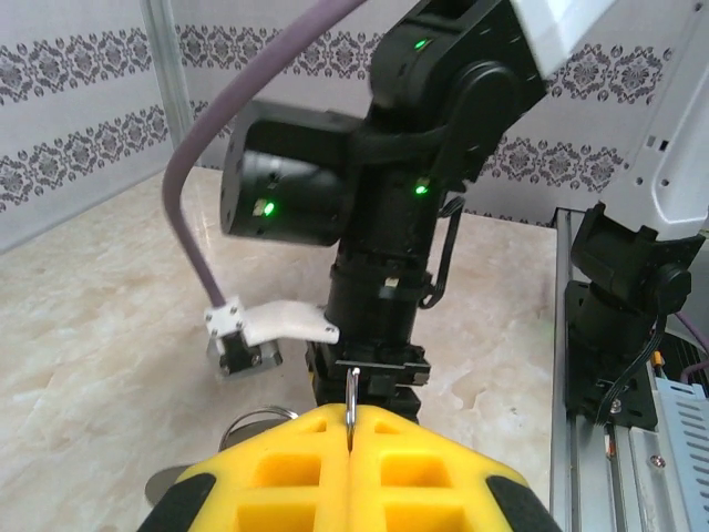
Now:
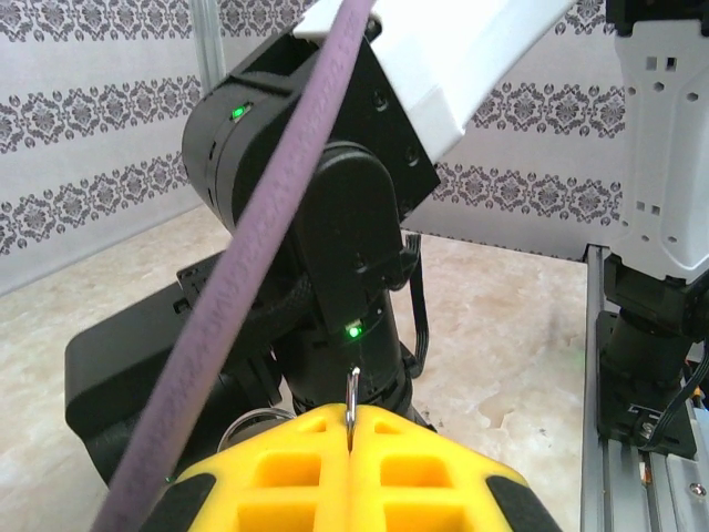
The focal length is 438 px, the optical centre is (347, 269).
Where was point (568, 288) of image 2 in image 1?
[538, 256]
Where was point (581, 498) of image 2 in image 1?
[550, 476]
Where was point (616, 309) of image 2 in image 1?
[585, 279]
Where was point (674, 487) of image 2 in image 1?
[636, 459]
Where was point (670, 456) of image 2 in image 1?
[633, 428]
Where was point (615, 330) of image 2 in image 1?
[584, 302]
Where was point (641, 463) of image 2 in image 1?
[606, 436]
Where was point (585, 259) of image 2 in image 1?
[554, 224]
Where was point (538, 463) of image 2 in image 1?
[510, 444]
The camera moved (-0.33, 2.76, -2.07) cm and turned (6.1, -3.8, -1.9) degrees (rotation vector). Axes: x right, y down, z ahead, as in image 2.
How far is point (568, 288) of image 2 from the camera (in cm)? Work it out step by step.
Match in image 1: (538, 256)
Lens distortion: small
Without the rotation = (538, 256) rotated by (-6.1, 3.8, 1.9) degrees = (574, 310)
Disparity in y = 310 - 288 = 22 px
Pixels from centre = 310 - 269 = 41 px
Depth = (focal length · move down - pixels from centre · move ahead) / disparity = (438 · 2.76 - 41 · (-2.07)) / 22 = (1208.88 - (-84.87)) / 22 = 1293.75 / 22 = 58.8 cm
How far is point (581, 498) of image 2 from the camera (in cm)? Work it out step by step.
Match in image 1: (550, 476)
Lens distortion: small
Without the rotation = (550, 476) rotated by (-6.1, 3.8, 1.9) degrees = (592, 553)
Disparity in y = 553 - 498 = 55 px
Pixels from centre = 553 - 269 = 284 px
Depth = (focal length · move down - pixels from centre · move ahead) / disparity = (438 · 2.76 - 284 · (-2.07)) / 55 = (1208.88 - (-587.88)) / 55 = 1796.76 / 55 = 32.7 cm
